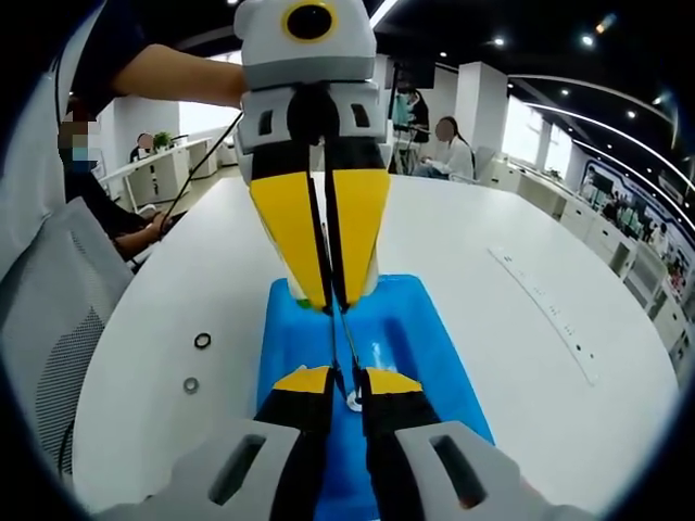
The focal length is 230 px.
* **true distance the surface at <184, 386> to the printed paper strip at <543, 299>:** 44.6 centimeters
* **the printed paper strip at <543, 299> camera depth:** 25.0 centimeters
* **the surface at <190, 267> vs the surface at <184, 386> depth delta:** 12.3 centimeters
